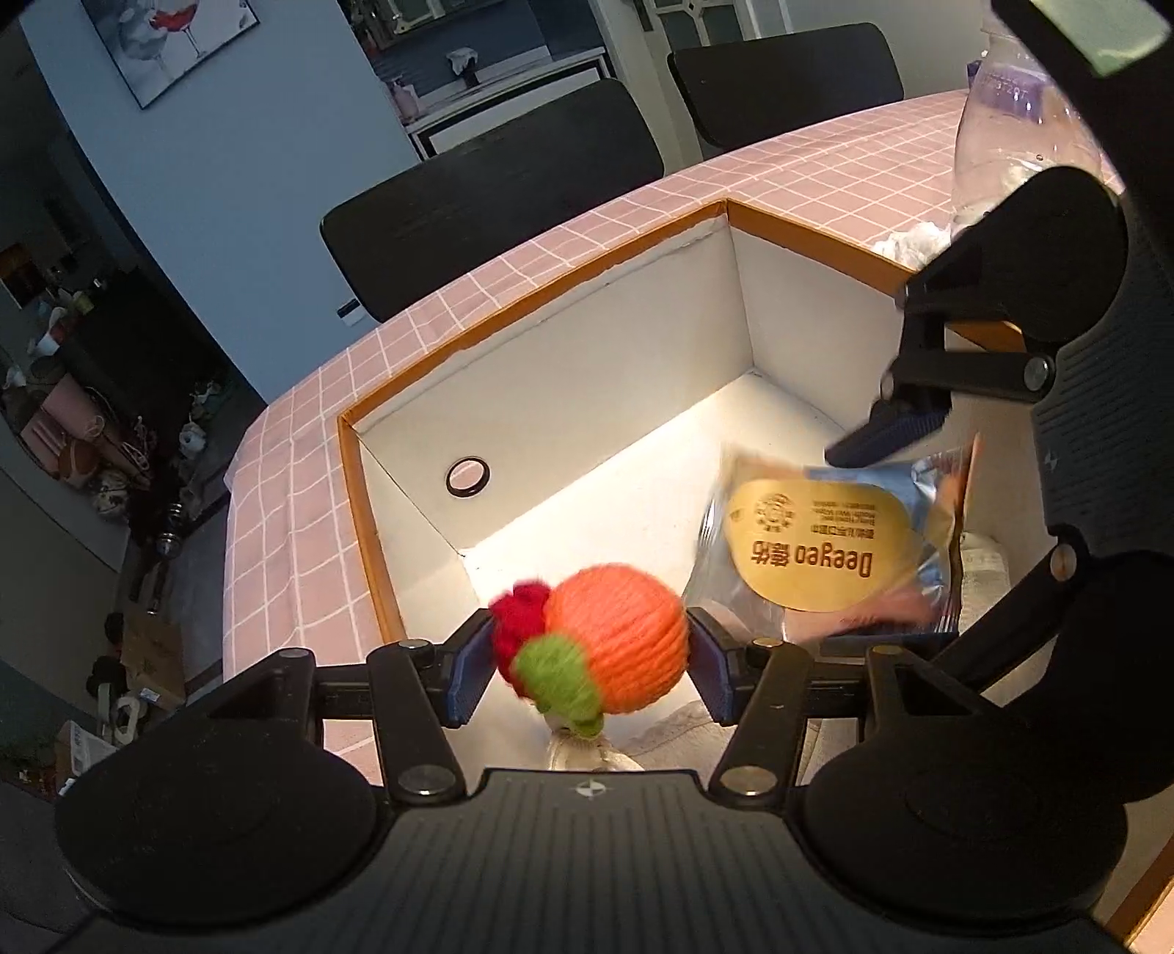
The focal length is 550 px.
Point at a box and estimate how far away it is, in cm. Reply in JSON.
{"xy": [152, 647], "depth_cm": 124.1}
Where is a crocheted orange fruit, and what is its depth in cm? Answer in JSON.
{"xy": [596, 643], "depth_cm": 11.8}
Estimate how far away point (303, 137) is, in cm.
120.9
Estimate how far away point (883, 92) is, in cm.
60.2
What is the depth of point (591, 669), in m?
0.117
